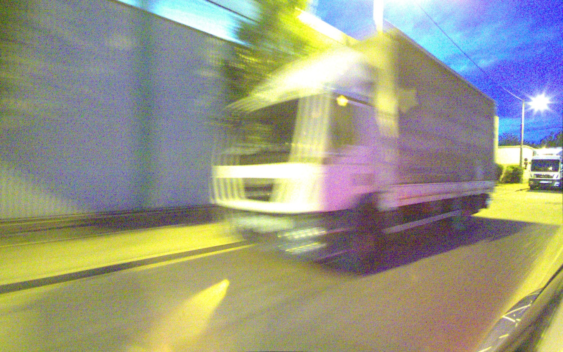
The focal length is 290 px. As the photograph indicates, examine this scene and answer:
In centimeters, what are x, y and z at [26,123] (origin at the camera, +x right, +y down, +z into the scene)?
(-599, -112, 695)

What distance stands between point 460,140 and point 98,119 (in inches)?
369

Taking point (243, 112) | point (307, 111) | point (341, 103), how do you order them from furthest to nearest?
point (307, 111) > point (243, 112) > point (341, 103)

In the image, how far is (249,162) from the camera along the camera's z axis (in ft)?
15.3

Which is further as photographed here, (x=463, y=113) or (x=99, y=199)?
(x=99, y=199)

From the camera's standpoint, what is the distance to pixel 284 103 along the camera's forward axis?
14.8 ft

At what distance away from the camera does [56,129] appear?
24.0ft

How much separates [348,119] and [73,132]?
717 cm

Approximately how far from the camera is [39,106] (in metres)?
7.09

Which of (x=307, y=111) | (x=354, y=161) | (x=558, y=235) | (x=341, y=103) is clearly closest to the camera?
(x=341, y=103)

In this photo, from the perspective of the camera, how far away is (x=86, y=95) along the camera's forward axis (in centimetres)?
772

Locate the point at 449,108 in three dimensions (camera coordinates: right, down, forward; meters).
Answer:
(3.92, -1.40, 6.65)

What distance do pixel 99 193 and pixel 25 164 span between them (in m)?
1.70

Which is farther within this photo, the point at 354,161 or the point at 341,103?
the point at 354,161

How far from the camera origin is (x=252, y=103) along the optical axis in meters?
4.98

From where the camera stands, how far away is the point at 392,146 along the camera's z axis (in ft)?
15.8

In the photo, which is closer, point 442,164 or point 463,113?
point 442,164

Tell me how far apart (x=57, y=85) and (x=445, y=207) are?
1054 cm

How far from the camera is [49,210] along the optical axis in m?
7.26

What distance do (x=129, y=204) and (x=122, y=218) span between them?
86 centimetres

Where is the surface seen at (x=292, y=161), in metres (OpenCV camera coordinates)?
(0.20, -0.15, 3.95)

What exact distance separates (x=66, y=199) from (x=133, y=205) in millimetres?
1609

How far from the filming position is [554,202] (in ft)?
50.6
